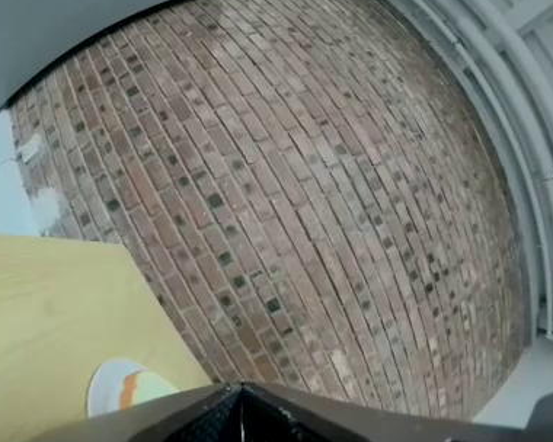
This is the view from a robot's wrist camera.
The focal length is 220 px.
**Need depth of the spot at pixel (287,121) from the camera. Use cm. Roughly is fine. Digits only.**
80

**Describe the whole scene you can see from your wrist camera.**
A large brick wall fills most of the tilted view, with pale pipes or beams along the upper right. At the lower left is a yellow tabletop holding a round white item with orange and pale green on it. Dark parts of the gripper show along the bottom edge.

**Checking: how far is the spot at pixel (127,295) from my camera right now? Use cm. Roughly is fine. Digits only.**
33

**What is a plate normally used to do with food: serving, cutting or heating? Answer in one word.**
Serving

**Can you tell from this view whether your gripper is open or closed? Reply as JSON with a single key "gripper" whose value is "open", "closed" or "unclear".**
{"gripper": "closed"}

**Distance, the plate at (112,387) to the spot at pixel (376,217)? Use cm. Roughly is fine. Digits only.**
88

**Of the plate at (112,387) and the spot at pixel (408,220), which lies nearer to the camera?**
plate at (112,387)

